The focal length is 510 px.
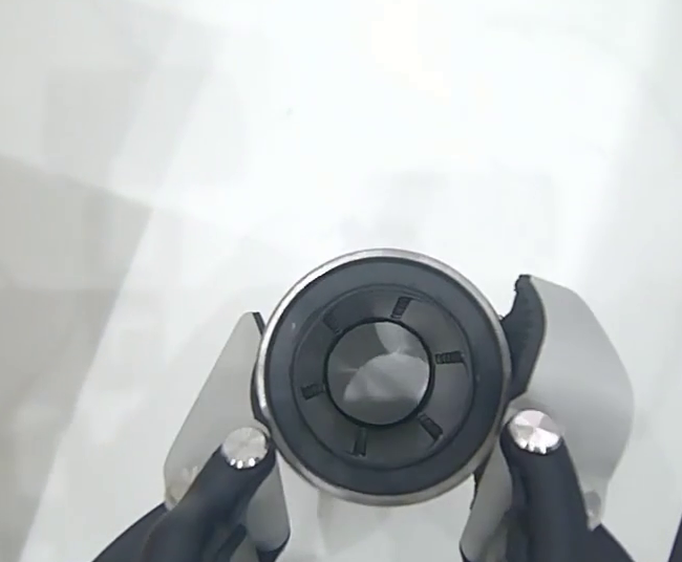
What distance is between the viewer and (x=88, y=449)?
170 millimetres

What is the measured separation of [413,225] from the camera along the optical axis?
173mm

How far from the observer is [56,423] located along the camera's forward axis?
172 mm

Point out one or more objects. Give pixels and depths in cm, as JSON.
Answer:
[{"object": "round black metal-rimmed disc", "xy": [381, 375], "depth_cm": 10.8}]

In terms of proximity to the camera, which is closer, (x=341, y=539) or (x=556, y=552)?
(x=556, y=552)

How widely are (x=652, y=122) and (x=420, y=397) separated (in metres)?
0.14

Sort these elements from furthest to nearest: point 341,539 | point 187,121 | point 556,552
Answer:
point 187,121 → point 341,539 → point 556,552

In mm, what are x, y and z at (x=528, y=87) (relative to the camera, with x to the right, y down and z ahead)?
(66, -69, 178)

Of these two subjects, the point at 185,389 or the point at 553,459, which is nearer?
the point at 553,459

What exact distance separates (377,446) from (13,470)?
14.3 centimetres

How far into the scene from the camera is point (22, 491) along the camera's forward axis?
0.17 m

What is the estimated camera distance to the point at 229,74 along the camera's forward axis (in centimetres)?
18.9

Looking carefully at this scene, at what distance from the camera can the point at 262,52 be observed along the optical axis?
0.19 m

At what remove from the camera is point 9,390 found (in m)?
0.18

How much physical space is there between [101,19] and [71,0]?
0.02m

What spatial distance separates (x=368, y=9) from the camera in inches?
7.42

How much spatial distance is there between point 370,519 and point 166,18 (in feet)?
0.64

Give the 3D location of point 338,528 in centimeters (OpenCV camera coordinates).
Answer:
(-0.2, 8.1, 15.8)
